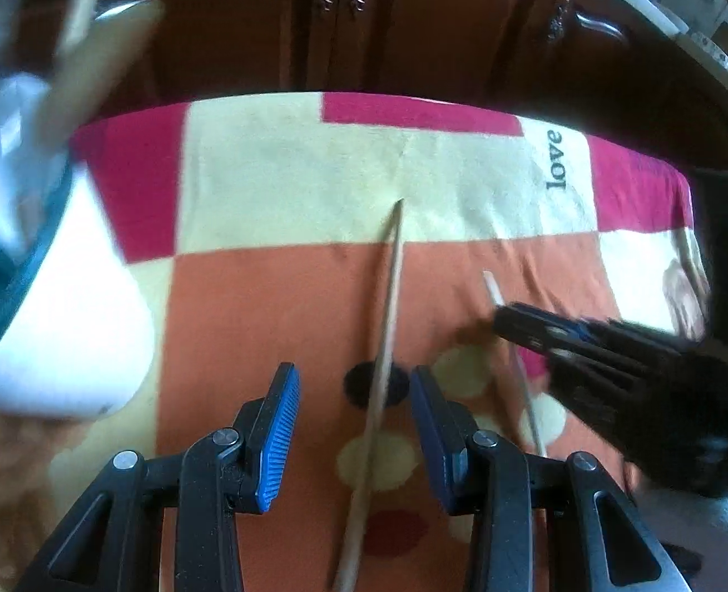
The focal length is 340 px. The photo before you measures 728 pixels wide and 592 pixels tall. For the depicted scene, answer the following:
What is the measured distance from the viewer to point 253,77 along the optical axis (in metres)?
0.511

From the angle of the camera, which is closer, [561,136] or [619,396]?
[619,396]

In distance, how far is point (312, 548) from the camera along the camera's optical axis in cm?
13.5

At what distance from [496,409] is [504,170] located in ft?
0.576

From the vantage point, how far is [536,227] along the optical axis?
24.7 centimetres

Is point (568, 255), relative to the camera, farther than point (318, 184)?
Yes

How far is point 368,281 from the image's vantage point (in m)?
0.209

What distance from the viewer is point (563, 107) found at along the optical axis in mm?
628

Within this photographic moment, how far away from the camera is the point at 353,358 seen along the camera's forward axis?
0.186 metres

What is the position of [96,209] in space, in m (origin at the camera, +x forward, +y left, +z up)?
(0.103, 0.107, 0.035)

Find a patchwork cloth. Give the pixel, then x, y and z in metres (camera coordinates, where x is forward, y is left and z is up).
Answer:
(469, 285), at (0.219, -0.070, 0.007)

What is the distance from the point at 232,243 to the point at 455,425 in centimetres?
17.4

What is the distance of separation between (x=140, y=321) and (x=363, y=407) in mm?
127

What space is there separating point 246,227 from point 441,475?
18.3 centimetres

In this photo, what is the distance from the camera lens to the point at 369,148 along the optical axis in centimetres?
21.7

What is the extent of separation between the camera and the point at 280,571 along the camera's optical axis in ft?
0.412

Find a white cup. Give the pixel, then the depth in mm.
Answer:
(80, 319), 91 mm

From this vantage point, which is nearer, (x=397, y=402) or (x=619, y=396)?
(x=619, y=396)

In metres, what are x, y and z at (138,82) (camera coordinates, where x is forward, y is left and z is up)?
(0.441, 0.416, 0.399)

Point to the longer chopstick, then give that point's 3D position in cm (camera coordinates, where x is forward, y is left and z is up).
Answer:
(383, 369), at (18.4, -1.1, -4.0)
